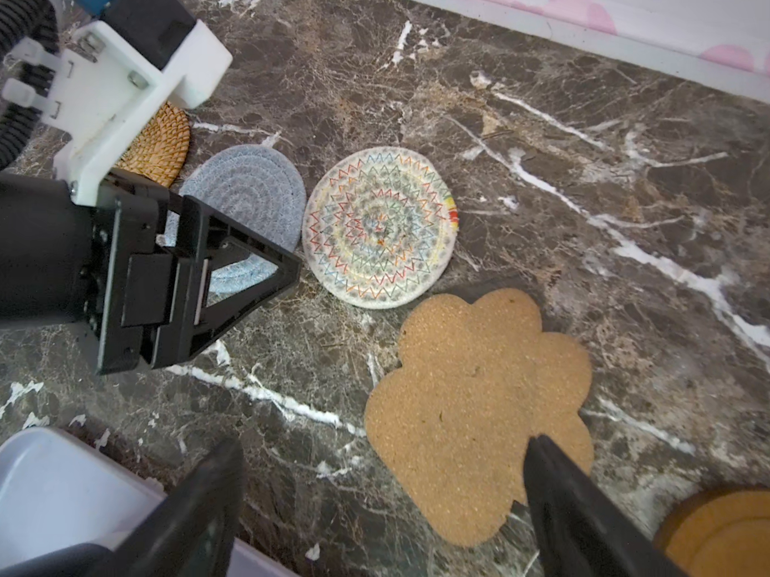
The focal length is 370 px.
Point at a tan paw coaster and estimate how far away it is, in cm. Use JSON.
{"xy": [490, 384], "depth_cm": 20.8}
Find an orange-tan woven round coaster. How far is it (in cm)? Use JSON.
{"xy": [153, 157], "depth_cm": 30.1}
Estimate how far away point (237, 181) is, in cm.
28.0
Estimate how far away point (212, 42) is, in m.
0.167
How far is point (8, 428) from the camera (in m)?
0.260
